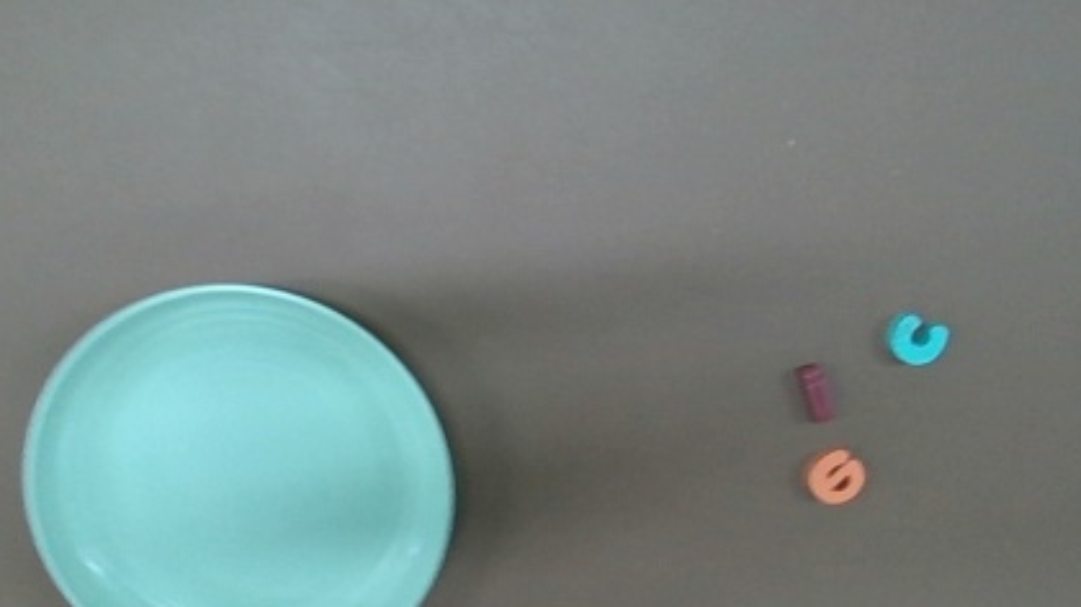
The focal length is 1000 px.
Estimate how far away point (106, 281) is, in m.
0.462
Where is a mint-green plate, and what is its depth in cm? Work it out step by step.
Position in the image: (240, 482)
Edge pixels: (24, 486), (451, 486)
Size in pixels = 451 - 24 = 427 px
Actual size: about 19.8 cm
Depth = focal length * actual size / size in pixels = 1000 * 19.8 / 427 = 46.4 cm
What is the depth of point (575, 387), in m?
0.472
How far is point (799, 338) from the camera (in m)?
0.464
